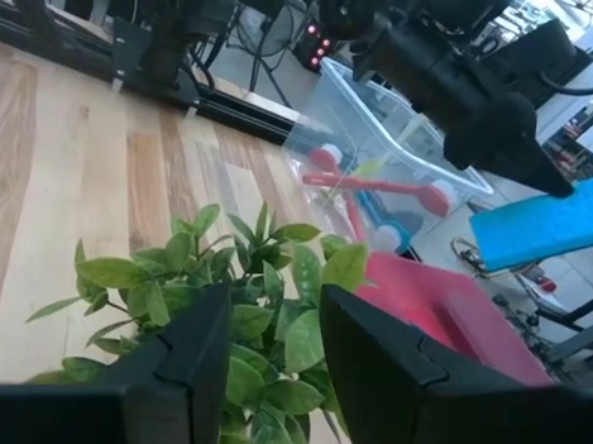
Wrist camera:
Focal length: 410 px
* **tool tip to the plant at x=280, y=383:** 7.2 cm.
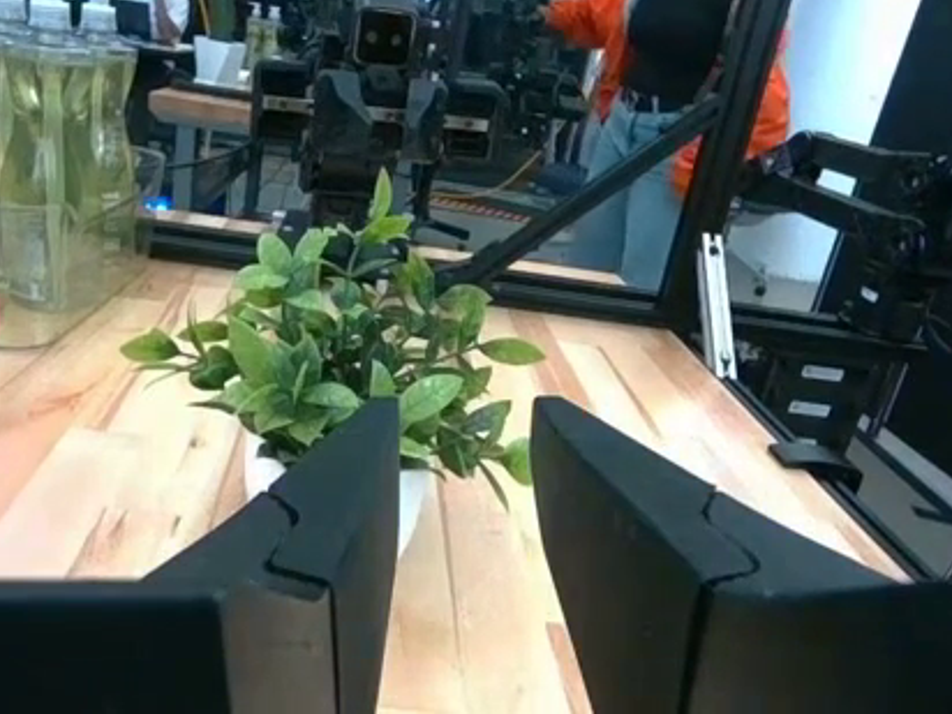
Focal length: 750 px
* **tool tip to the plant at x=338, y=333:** 19.1 cm.
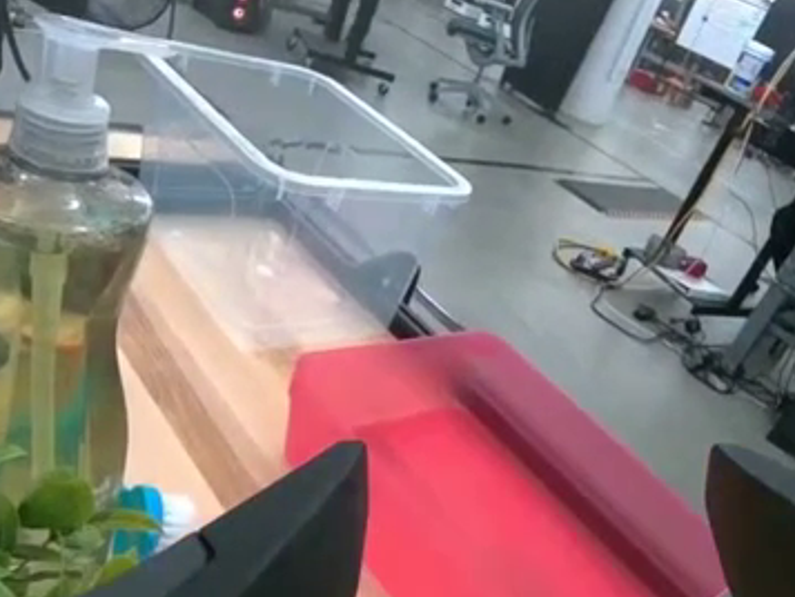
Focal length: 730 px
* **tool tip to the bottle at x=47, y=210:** 19.9 cm.
